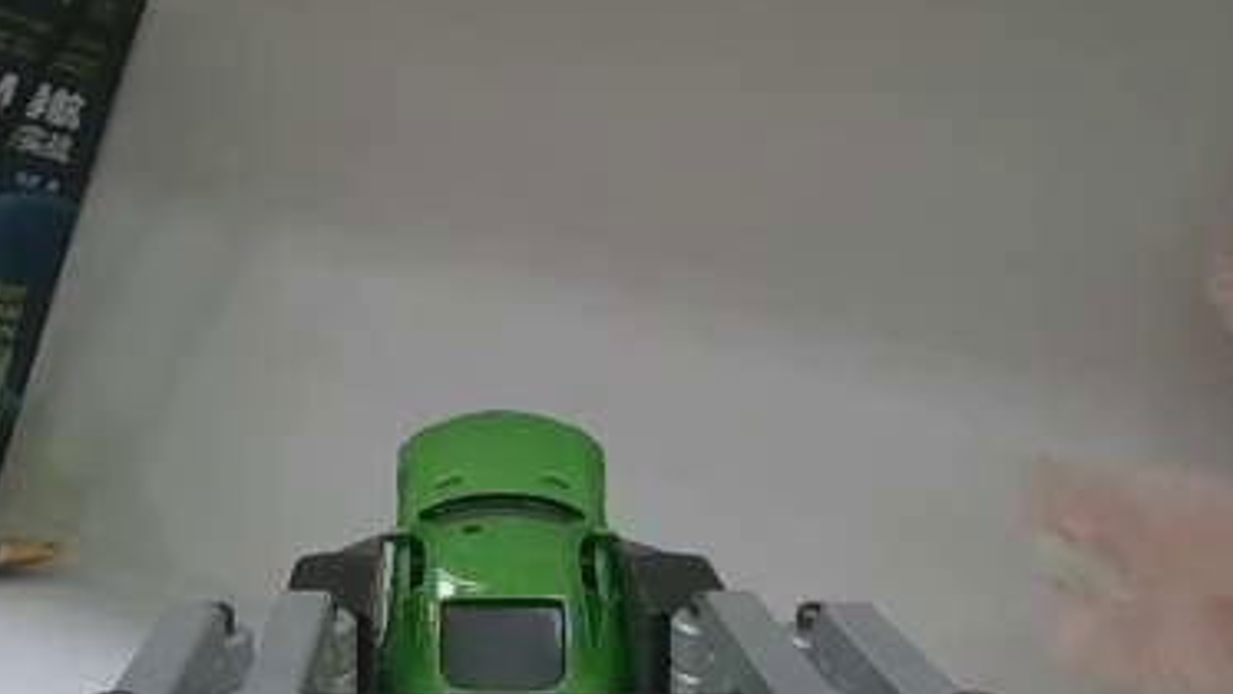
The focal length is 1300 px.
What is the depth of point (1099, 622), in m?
0.32
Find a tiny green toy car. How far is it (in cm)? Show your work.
Pixel: (504, 593)
Edges: (388, 553), (616, 553)
Apparent size = 616 − 388 = 228 px
Actual size ≈ 3.6 cm
Distance = focal length × actual size ÷ apparent size = 1300 × 3.6 ÷ 228 = 20.5 cm
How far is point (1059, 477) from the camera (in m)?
0.33
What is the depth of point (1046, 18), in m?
0.44
